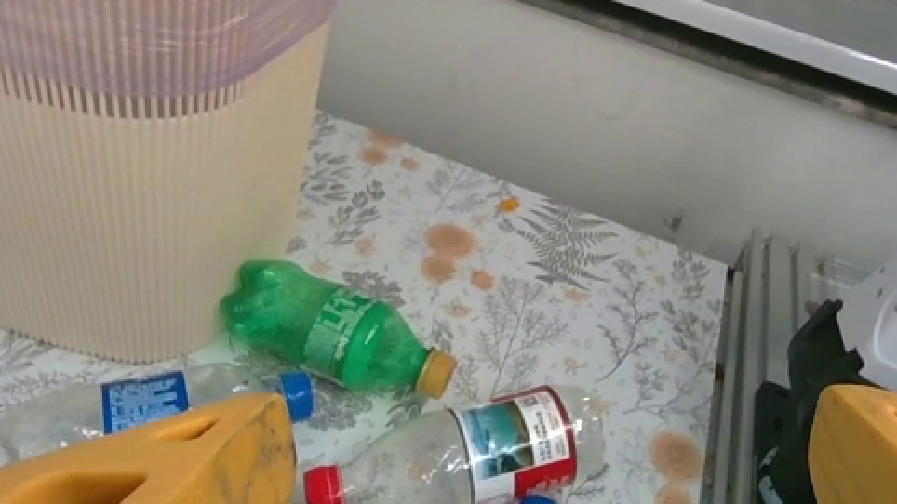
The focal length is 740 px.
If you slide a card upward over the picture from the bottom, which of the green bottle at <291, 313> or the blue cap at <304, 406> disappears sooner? the blue cap
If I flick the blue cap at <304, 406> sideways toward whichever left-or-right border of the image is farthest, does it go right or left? right
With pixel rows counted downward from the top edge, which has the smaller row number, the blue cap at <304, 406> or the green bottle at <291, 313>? the green bottle
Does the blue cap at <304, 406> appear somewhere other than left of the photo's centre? no
